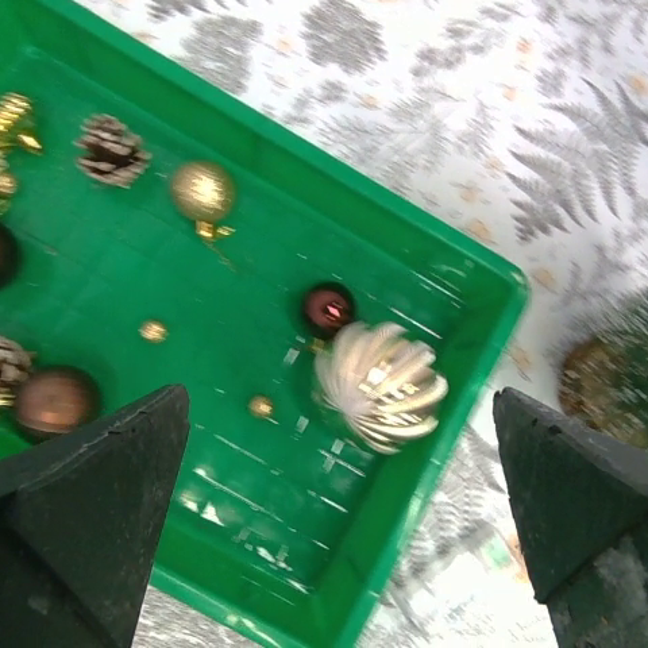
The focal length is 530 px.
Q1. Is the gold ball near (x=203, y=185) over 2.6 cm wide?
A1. Yes

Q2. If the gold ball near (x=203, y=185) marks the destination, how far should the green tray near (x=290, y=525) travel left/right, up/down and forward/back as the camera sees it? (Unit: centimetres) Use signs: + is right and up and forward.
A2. [-5.1, +21.0, -1.7]

